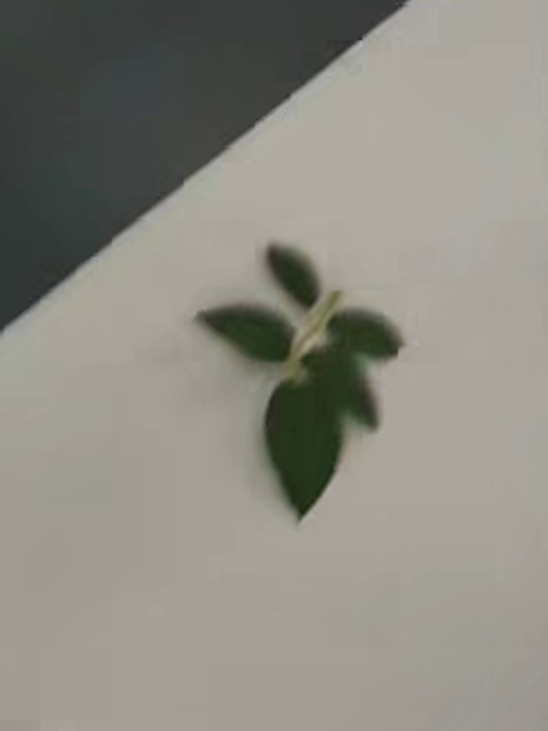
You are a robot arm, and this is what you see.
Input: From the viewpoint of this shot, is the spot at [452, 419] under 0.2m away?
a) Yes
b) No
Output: b
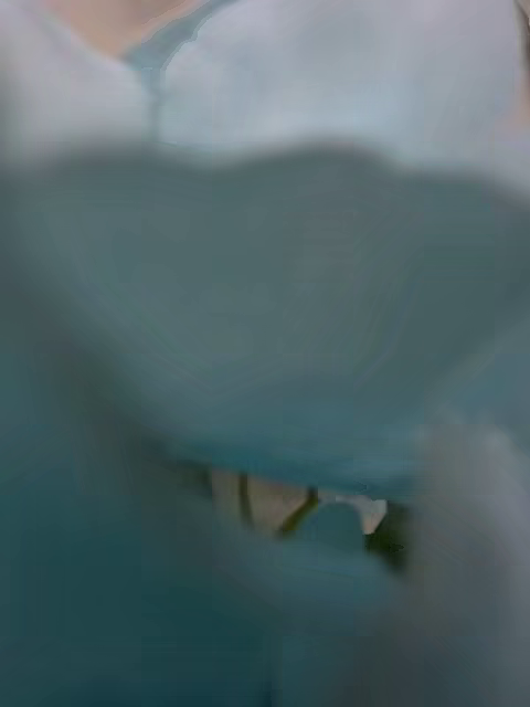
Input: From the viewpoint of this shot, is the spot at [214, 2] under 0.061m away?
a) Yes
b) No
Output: b
